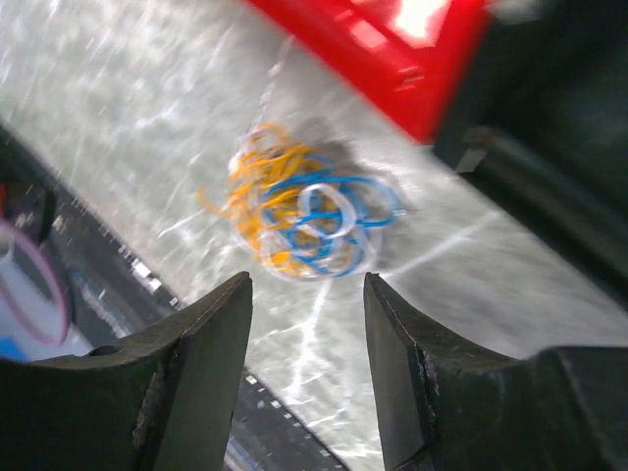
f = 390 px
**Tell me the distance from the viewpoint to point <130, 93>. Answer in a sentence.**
From where the picture was taken, point <130, 93> is about 25.2 cm away.

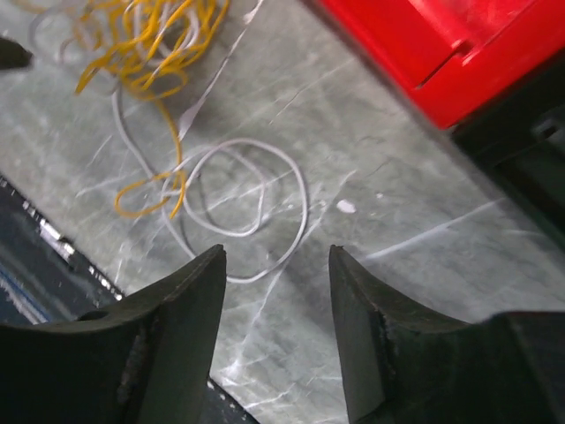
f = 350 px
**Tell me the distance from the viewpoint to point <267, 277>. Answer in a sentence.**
From where the picture was taken, point <267, 277> is about 17.7 cm away.

